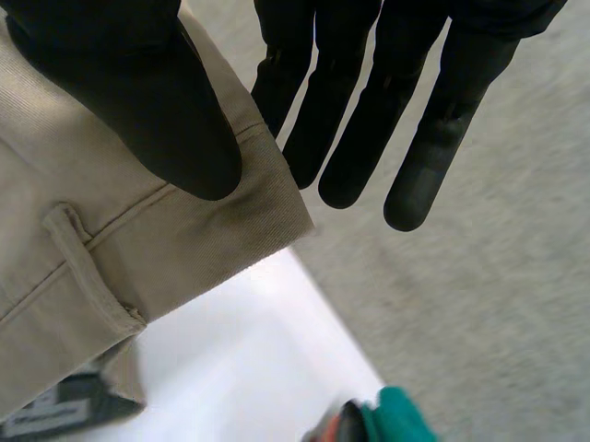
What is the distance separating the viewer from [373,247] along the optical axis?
0.711 m

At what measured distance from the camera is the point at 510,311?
0.631 metres

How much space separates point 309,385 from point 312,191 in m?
0.360

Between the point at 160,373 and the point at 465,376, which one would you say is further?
the point at 465,376

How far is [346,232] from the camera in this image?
72.8 centimetres

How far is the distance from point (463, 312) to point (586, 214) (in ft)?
0.831

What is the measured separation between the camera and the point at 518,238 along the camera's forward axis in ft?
1.993

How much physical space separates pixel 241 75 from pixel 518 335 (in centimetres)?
73.0

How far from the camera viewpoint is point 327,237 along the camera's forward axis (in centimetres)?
74.5

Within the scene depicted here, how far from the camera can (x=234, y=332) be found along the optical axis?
1.679 feet

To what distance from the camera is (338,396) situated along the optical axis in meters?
0.603

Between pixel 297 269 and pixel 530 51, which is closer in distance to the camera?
pixel 530 51

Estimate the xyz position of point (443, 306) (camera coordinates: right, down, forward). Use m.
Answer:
(0.284, 0.165, 0.676)

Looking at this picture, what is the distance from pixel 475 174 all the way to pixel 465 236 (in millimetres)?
110

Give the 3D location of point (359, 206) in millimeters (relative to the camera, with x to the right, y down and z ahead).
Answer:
(131, -22, 709)

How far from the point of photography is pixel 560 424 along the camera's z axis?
63.1 centimetres

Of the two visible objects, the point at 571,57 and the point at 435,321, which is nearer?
the point at 571,57
